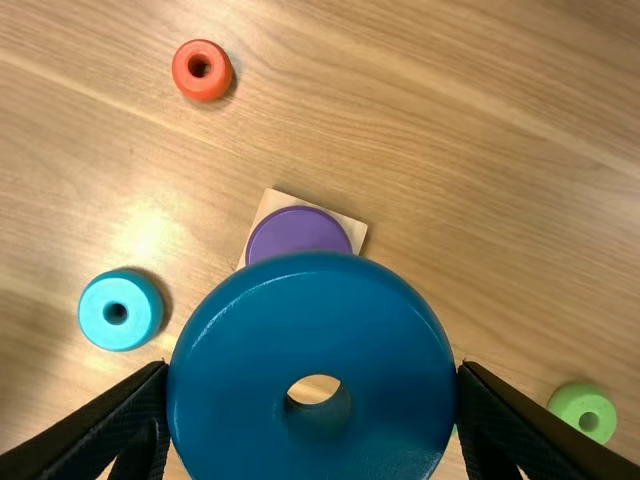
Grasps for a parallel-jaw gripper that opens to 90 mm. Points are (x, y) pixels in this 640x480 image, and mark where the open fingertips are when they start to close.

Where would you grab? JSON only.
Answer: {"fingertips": [[169, 98], [240, 51]]}

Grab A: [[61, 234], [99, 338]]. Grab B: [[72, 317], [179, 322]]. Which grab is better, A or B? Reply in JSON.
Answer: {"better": "B", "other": "finger_hits_object"}

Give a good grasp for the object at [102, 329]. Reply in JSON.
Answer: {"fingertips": [[97, 262], [155, 352]]}

